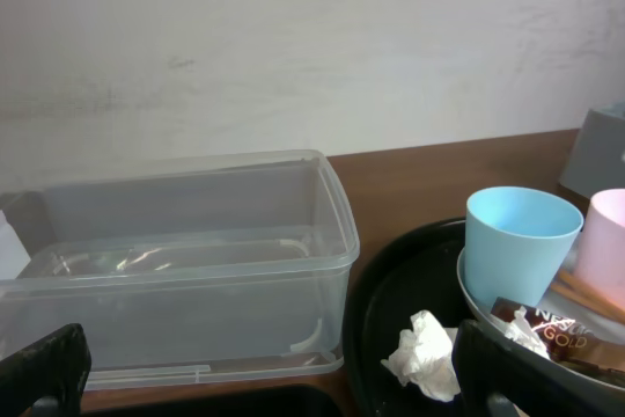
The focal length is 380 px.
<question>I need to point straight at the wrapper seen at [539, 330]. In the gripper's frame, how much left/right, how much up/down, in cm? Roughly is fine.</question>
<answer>It's 19 centimeters right and 12 centimeters down in the gripper's frame.</answer>
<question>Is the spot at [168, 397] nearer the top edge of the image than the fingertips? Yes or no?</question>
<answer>No.</answer>
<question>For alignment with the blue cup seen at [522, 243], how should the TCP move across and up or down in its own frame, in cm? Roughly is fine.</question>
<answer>Shift 18 centimeters right and 7 centimeters down.</answer>
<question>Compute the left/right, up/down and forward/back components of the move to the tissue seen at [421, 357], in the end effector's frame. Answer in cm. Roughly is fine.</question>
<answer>The hand-frame displacement from the fingertips to the tissue seen at [421, 357] is 10 centimeters right, 12 centimeters down and 10 centimeters forward.</answer>
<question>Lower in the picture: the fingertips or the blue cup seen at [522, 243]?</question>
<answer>In the picture, the fingertips appear lower than the blue cup seen at [522, 243].</answer>
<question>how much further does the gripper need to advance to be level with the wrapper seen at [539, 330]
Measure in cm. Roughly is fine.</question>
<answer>Looks like 13 centimeters.</answer>
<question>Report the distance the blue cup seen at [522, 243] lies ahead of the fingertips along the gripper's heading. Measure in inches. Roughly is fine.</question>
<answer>It's 6 inches.</answer>
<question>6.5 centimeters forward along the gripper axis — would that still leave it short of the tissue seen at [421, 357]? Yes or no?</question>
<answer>yes</answer>
